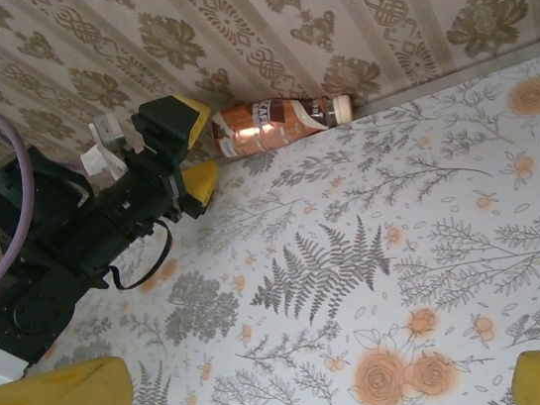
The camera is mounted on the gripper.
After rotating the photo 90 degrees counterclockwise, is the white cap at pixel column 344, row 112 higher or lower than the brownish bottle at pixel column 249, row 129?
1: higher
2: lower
1

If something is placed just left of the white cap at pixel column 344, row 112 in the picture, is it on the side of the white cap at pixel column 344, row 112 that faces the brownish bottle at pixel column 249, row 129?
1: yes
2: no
1

